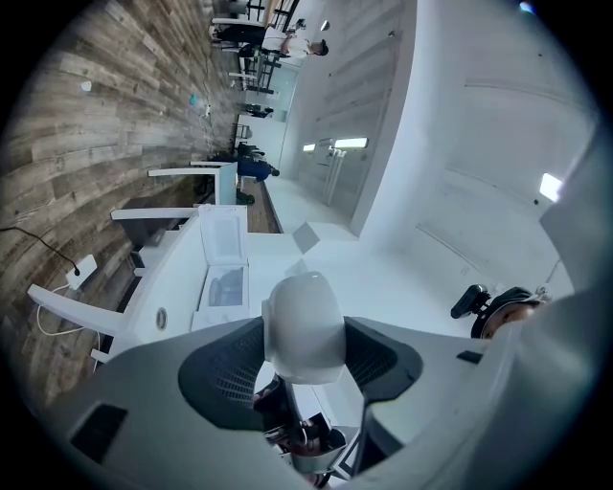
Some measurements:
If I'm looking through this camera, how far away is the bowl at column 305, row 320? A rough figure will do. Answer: Approximately 0.1 m.
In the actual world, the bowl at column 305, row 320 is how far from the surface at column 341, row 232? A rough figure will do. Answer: 1.5 m or so.
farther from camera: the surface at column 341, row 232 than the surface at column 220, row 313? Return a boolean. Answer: True
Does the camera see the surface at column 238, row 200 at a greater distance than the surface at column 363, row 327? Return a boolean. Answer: True
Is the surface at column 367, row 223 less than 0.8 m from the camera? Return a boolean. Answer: False
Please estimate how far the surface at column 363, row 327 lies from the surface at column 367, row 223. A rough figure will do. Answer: My estimate is 1.5 m.
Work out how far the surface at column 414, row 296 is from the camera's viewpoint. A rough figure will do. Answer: Roughly 1.1 m from the viewpoint.
